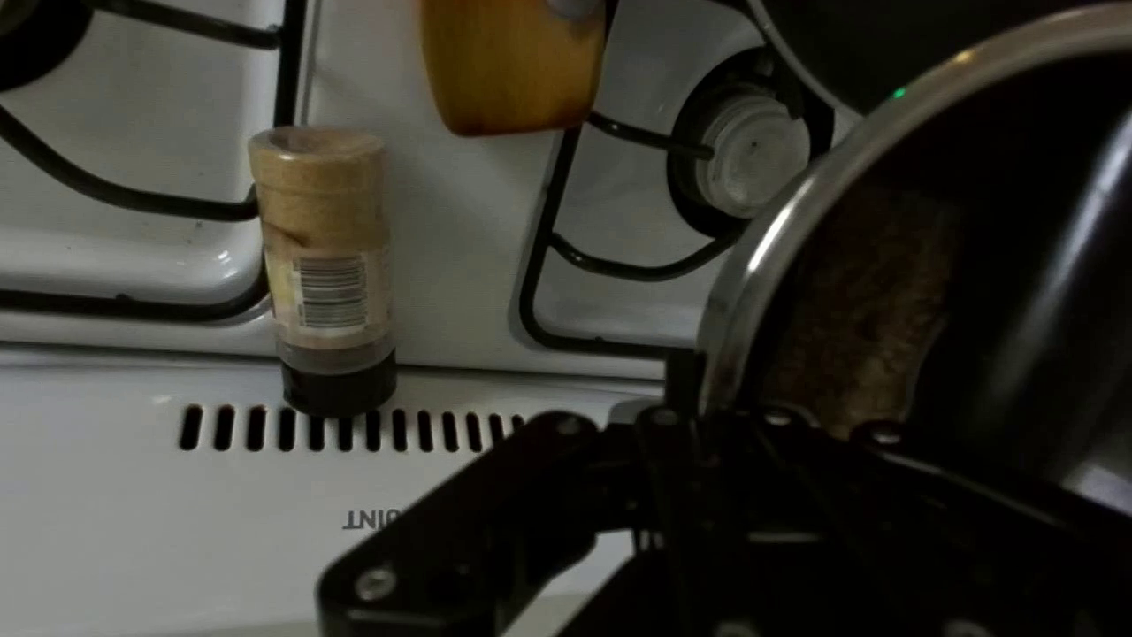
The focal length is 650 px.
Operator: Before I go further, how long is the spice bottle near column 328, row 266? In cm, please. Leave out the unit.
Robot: 10.6
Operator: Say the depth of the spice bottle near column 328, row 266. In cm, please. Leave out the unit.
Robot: 21.9
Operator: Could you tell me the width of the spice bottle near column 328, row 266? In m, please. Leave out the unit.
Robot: 0.039
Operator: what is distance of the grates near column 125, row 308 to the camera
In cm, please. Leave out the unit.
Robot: 24.8
